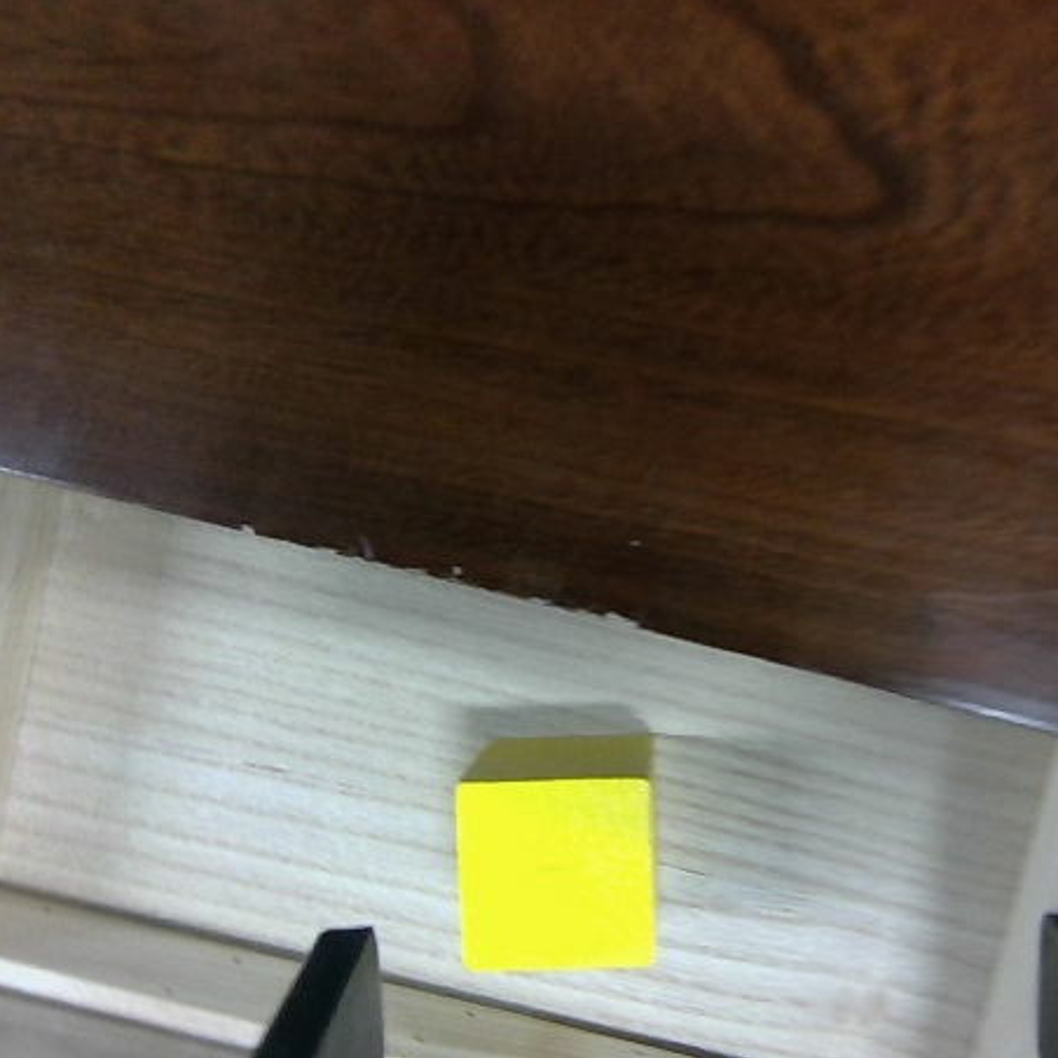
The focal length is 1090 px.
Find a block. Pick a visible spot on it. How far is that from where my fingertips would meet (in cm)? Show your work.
Where the fingertips would meet: pixel (701, 946), depth ≈ 16.0 cm
Block: pixel (555, 850), depth ≈ 27.2 cm
Forward = object depth − fingertip depth = 27.2 − 16.0 = 11.2 cm
Right of the fingertips ≈ -2.8 cm
Down from the fingertips ≈ 1.6 cm
Distance = √(forward² + right² + down²) = √(11.2² + (-2.8)² + 1.6²) = 11.7 cm
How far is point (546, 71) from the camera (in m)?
0.229
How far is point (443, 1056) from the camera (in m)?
0.295
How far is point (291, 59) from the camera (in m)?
0.231
